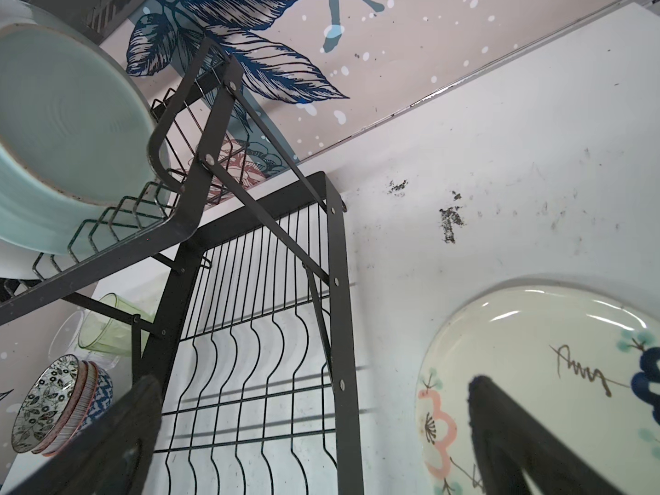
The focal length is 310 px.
Sliding the black dish rack seen at <278, 296> over to the top bowl seen at <14, 116> would move it in the image in this vertical direction: up.
compared to the top bowl seen at <14, 116>, the white plate seen at <535, 336> is more to the right in this shot.
In the image, the sideways direction away from the black dish rack seen at <278, 296> for the gripper is right.
toward the top bowl seen at <14, 116>, the camera-relative depth direction for the black dish rack seen at <278, 296>: closer
the depth move for the black dish rack seen at <278, 296> to reach the white plate seen at <535, 336>, relative to the camera, is closer
For the top bowl seen at <14, 116> versus the white plate seen at <535, 336> in the camera frame, the vertical direction is up.
